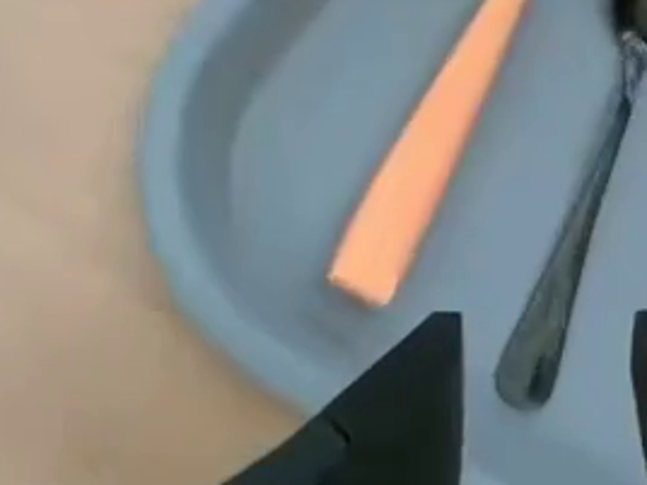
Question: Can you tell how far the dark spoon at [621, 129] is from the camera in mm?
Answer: 237

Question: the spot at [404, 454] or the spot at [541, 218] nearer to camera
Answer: spot at [404, 454]

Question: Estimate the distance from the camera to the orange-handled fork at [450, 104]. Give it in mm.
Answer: 222

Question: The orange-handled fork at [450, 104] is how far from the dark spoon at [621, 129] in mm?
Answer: 60

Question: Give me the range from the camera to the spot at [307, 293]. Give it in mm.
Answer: 219

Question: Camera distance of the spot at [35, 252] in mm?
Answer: 214

